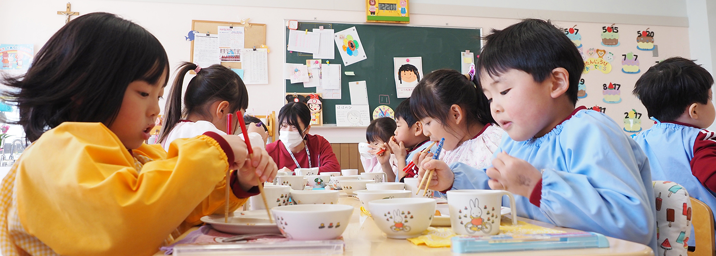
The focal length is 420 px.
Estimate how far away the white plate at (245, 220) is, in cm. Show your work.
Endpoints: (200, 218), (280, 233)
Actual size ~ 13.2 cm
Size in pixels = sqrt((280 - 200)**2 + (233 - 218)**2) = 81 px
Distance = focal length * actual size / size in pixels = 420 * 13.2 / 81 = 68.4 cm
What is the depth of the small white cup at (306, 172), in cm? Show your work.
Endpoints: (294, 172), (318, 171)
Actual size ~ 12.7 cm
Size in pixels = sqrt((318 - 294)**2 + (172 - 171)**2) = 24 px
Distance = focal length * actual size / size in pixels = 420 * 12.7 / 24 = 222.2 cm
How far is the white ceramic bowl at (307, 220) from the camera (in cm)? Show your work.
Endpoints: (270, 211), (354, 209)
Actual size ~ 11.5 cm
Size in pixels = sqrt((354 - 270)**2 + (211 - 209)**2) = 84 px
Distance = focal length * actual size / size in pixels = 420 * 11.5 / 84 = 57.5 cm
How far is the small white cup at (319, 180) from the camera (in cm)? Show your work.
Endpoints: (307, 180), (329, 180)
Actual size ~ 9.5 cm
Size in pixels = 329 - 307 = 22 px
Distance = focal length * actual size / size in pixels = 420 * 9.5 / 22 = 181.4 cm
